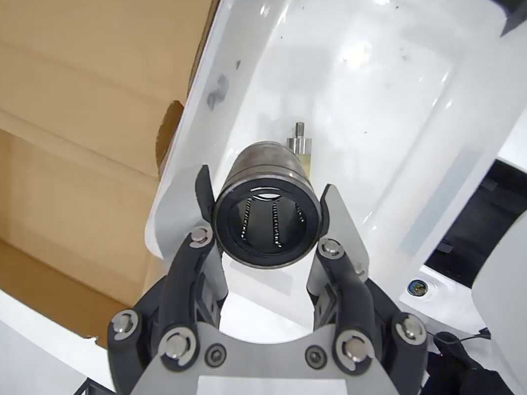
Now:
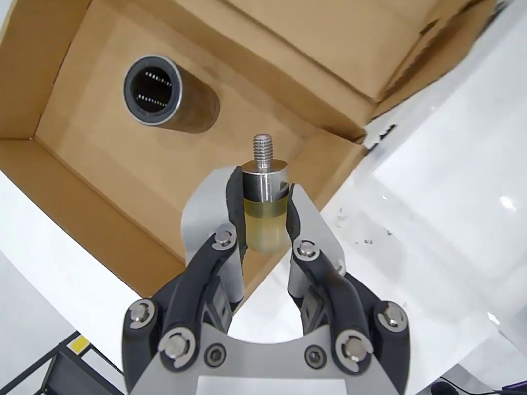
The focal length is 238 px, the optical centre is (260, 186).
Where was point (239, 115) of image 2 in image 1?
[114, 186]
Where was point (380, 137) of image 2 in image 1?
hidden
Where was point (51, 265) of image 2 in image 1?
[35, 323]
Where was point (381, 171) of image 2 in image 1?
hidden
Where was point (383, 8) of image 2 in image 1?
[155, 104]
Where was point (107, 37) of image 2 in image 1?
[12, 151]
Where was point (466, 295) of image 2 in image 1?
hidden
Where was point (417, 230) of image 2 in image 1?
hidden
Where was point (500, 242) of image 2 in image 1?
hidden
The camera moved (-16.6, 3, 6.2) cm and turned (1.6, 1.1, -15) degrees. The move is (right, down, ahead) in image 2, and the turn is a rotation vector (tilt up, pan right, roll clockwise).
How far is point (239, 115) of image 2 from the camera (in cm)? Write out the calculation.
In image 1: (114, 186)
Lens distortion: small
Without the rotation = (114, 186) rotated by (-1.6, -1.1, 15) degrees = (112, 154)
Parallax in x = 112 − 239 = -127 px
Pixels from centre = 112 − 260 = -148 px
Depth = (focal length × move right − pixels from centre × move ahead) ÷ parallax = (238 × (-16.6) − (-148) × 6.2) ÷ (-127) = (-3950.8 − (-917.6)) ÷ (-127) = -3033.2 ÷ (-127) = 23.9 cm
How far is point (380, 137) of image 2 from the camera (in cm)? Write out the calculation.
In image 1: hidden, so can't triangulate
Depth by eye ≈ 20.9 cm
